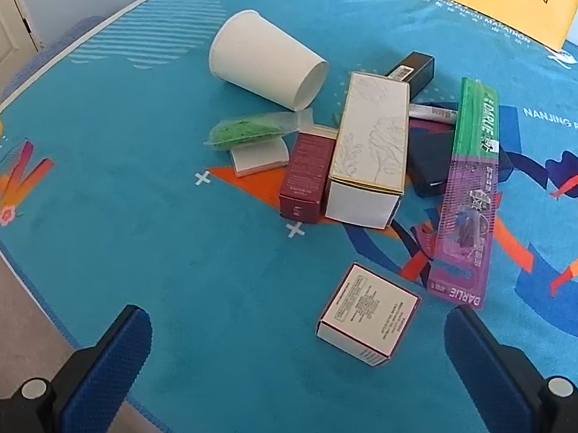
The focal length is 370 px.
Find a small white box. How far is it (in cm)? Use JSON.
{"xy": [367, 316], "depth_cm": 18.5}
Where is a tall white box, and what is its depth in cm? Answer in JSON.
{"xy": [372, 152], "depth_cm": 23.0}
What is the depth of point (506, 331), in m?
0.216
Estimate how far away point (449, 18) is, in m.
0.423
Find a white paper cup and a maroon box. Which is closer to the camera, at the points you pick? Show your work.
White paper cup: pixel (263, 59), depth ≈ 27.8 cm
Maroon box: pixel (306, 178), depth ≈ 24.3 cm
Compare the depths: 24.3 < 27.8
Closer: maroon box
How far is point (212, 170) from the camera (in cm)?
28.1
